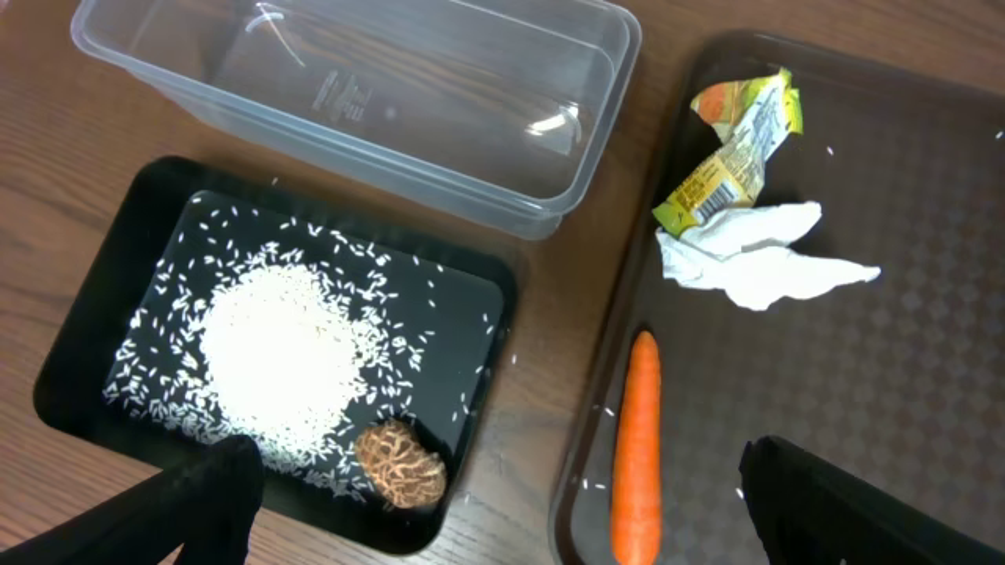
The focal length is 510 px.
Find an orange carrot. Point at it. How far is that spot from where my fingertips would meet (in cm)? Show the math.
Where the fingertips would meet: at (501, 463), depth ~ 9.5 cm
Orange carrot: at (636, 512), depth ~ 30.2 cm
Forward = object depth - fingertip depth = 30.2 - 9.5 = 20.7 cm
Right of the fingertips ~ 7.8 cm
Down from the fingertips ~ 10.2 cm
Distance = sqrt(forward**2 + right**2 + down**2) = sqrt(20.7**2 + 7.8**2 + 10.2**2) = 24.4 cm
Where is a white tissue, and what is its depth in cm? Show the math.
Pixel: (730, 256)
Edges: (755, 209), (778, 298)
Size in the image = sqrt((778 - 755)**2 + (298 - 209)**2) = 92 px
True size ~ 5.9 cm
Depth = focal length * true size / size in the image = 510 * 5.9 / 92 = 32.7 cm
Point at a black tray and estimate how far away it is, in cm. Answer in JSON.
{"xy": [473, 277], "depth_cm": 36.0}
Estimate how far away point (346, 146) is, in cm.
28.3
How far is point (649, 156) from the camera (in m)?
0.375
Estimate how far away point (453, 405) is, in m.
0.342
